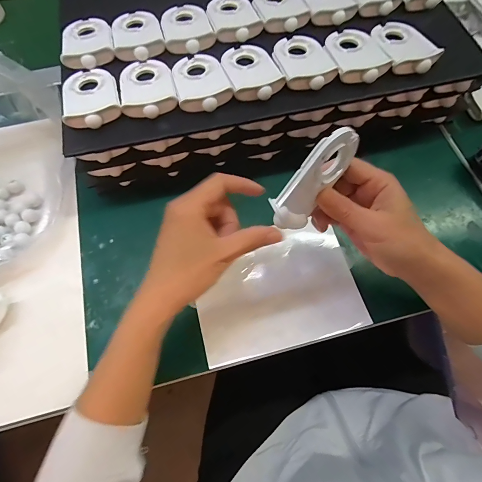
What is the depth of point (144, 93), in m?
0.34
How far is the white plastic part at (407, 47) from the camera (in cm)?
37.1
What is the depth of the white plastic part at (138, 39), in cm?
38.0
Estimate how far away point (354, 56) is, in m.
0.36
